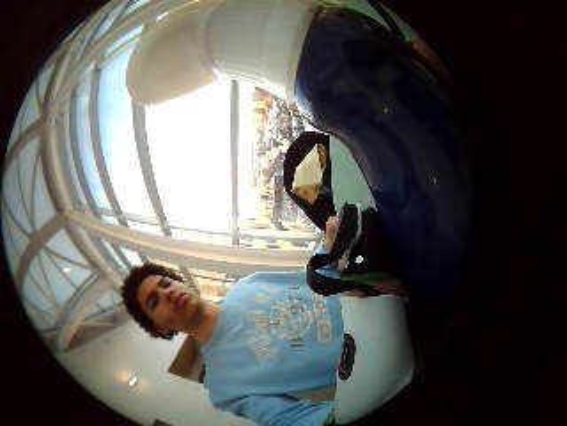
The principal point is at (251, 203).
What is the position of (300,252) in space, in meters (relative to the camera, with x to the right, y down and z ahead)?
(0.556, 0.560, 1.462)

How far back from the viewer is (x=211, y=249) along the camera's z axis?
1560mm

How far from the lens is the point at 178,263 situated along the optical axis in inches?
60.55

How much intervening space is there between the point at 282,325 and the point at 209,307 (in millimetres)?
222

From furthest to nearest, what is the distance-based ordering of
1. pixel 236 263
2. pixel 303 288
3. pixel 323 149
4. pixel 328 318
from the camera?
pixel 236 263
pixel 323 149
pixel 303 288
pixel 328 318

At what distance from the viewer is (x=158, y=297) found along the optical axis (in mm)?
302

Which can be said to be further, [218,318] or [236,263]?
[236,263]

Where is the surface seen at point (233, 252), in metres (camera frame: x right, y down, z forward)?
(-0.212, 0.567, 1.521)

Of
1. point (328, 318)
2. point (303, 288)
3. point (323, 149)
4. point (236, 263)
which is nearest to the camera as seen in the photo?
point (328, 318)

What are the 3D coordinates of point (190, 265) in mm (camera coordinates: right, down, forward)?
(-748, 758, 1511)

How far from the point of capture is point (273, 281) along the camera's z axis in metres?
0.424

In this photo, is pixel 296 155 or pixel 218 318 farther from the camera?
pixel 296 155

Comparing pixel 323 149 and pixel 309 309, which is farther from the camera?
pixel 323 149

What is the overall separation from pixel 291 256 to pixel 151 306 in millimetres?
1412

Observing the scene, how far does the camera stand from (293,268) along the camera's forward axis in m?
1.345

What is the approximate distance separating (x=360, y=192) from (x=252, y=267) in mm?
1326

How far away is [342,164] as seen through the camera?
1.224ft

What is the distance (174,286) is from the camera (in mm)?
349

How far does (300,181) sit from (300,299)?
55.5 cm

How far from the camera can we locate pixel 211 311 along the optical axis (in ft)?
1.109

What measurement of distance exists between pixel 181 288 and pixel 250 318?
8.88 inches

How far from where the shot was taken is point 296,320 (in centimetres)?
28.2

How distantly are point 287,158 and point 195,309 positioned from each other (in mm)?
840
